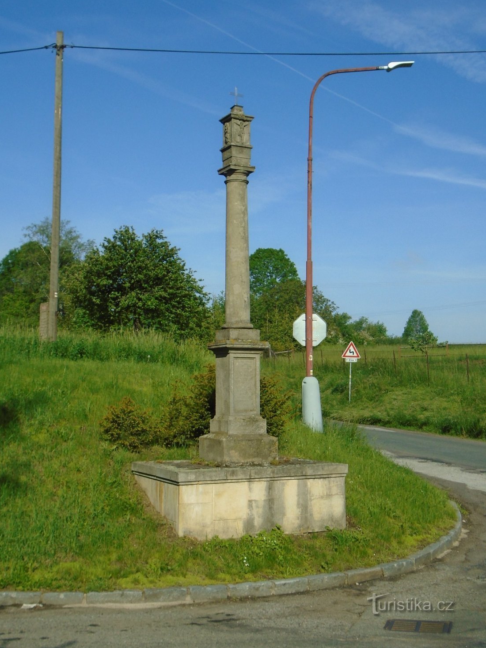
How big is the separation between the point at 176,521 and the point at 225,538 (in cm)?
61

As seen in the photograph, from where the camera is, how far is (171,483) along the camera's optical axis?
8.14m

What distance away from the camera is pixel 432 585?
24.0ft

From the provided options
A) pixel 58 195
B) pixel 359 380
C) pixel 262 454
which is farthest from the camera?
pixel 359 380

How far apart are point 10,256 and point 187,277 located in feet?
157

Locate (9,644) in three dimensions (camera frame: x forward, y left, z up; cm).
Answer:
(528, 181, -249)

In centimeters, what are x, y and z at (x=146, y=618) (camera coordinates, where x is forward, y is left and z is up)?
(607, 86, -263)

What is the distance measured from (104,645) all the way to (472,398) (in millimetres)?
21183

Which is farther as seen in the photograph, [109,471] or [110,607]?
[109,471]

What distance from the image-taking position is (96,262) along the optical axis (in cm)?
3462

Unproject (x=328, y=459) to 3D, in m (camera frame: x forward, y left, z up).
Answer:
(11.06, -1.37, -2.19)

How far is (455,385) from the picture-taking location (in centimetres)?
2654

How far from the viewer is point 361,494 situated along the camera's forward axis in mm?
9989

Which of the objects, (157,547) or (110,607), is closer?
(110,607)

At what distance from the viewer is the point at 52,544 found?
7334 mm

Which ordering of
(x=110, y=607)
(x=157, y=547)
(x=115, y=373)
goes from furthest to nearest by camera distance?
(x=115, y=373) → (x=157, y=547) → (x=110, y=607)

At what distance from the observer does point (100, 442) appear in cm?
1007

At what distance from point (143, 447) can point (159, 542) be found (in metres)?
2.52

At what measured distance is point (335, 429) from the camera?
1459 centimetres

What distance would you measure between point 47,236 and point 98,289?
33374mm

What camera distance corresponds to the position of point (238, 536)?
8.10m

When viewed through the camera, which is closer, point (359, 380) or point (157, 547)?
point (157, 547)

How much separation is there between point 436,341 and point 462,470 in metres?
49.6
